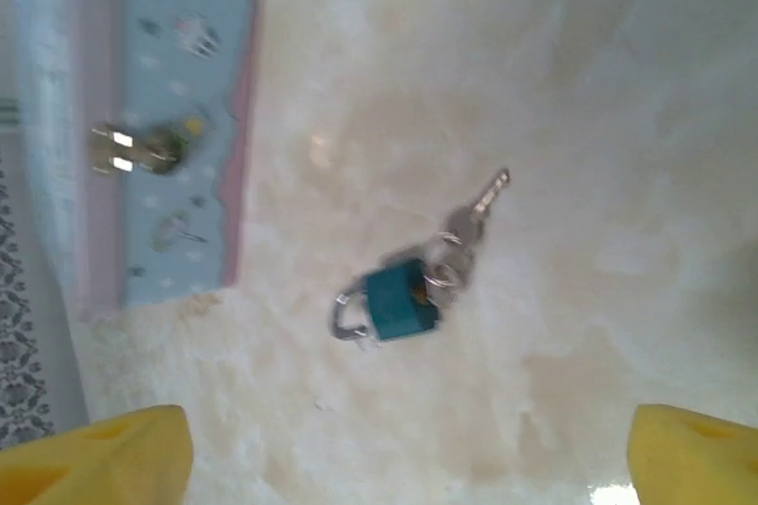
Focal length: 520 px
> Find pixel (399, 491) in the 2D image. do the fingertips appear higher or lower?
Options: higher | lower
higher
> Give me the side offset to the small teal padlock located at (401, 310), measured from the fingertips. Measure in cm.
Left 0.2 centimeters.
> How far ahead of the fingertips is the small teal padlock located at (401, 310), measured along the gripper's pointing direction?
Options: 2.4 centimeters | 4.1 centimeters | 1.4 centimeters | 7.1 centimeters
7.1 centimeters
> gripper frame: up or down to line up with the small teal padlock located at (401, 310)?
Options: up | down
down
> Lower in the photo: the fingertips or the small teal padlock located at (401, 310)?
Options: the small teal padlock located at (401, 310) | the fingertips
the fingertips
